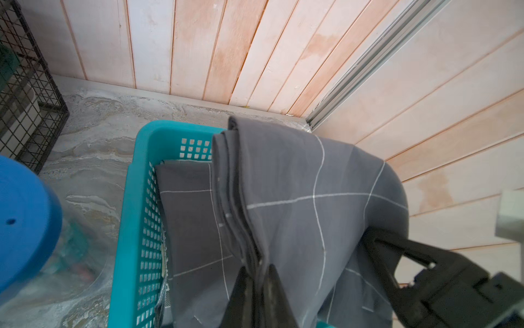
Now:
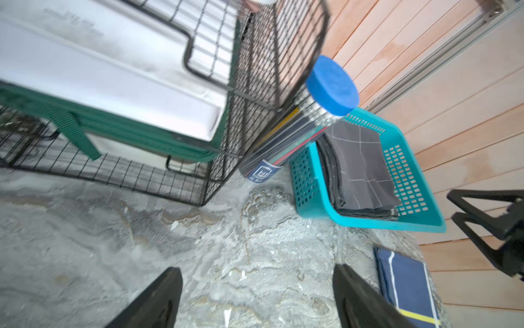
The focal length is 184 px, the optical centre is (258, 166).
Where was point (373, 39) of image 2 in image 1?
[291, 32]
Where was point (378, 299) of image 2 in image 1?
on the gripper
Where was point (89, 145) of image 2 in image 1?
out of view
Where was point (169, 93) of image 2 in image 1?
out of view
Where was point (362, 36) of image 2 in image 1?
[273, 29]
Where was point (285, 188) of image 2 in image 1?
hidden
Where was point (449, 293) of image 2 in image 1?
out of view
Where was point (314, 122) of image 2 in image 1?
out of view
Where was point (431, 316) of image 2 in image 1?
out of view
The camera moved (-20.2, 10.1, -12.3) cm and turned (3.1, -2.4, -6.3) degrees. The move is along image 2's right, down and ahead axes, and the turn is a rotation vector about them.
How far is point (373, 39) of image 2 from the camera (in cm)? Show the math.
Same point in image 1: (291, 32)
Lens distortion: small, but non-square pixels can throw off triangulation
Estimated depth ≈ 48.3 cm
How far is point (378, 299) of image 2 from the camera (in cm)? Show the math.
Same point in image 1: it moves with the camera, so can't triangulate
Estimated depth ≈ 6.7 cm
